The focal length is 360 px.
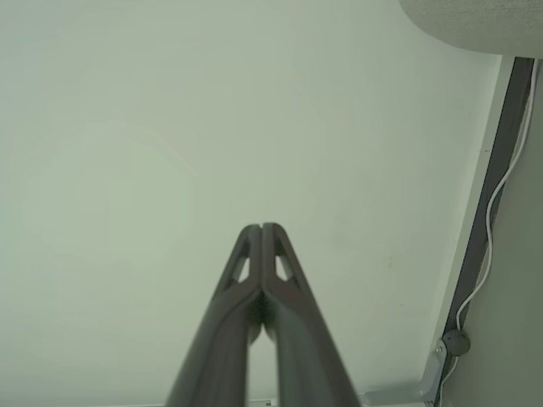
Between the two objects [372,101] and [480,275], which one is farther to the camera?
[480,275]

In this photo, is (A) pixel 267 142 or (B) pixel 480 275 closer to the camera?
(A) pixel 267 142

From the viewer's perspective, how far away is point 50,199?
25.14 inches

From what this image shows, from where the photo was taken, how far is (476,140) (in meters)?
0.691

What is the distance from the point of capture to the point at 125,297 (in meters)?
0.766

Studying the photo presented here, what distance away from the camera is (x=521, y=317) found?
0.695 meters

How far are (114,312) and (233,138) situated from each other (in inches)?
18.69

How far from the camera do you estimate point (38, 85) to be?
536 millimetres

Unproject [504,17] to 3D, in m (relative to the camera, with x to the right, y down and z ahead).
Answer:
(0.174, -0.139, 0.276)

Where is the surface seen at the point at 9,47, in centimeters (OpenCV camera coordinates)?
(-38.6, -23.1, 50.9)

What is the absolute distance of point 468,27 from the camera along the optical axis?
1.104 ft

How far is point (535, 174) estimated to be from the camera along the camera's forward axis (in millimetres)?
625

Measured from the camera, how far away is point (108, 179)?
635 millimetres

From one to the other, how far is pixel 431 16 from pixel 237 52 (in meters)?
0.279

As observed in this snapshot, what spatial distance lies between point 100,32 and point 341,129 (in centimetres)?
41.3

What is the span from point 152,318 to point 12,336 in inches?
12.70

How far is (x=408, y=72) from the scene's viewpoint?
60.7 cm

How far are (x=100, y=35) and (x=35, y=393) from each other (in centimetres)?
88.6

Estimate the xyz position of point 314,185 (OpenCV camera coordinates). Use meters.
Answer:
(0.082, -0.035, 0.700)

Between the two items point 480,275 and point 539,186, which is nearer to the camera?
point 539,186

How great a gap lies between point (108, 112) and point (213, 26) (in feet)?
0.700
